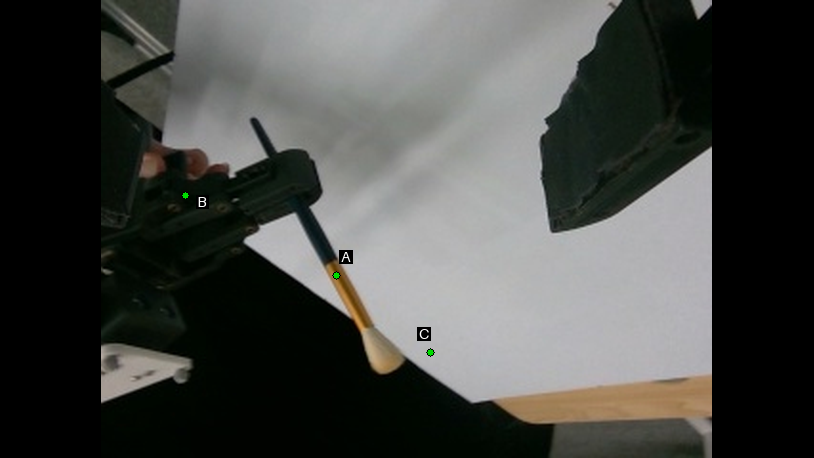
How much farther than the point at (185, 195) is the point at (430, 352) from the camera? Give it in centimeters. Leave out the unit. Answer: 32
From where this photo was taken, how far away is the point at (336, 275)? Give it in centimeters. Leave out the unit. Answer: 19
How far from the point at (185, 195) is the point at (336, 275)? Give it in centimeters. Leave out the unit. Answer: 9
